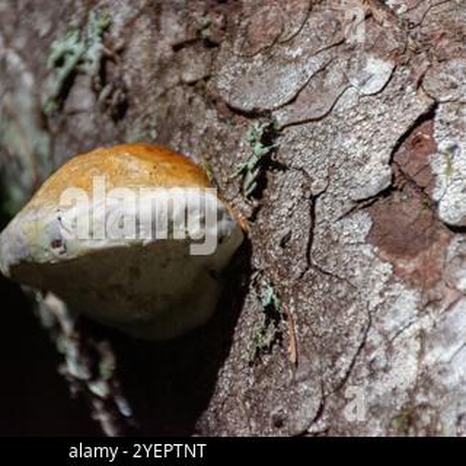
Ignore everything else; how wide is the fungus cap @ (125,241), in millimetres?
75 mm

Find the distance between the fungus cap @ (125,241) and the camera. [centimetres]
41.8 cm

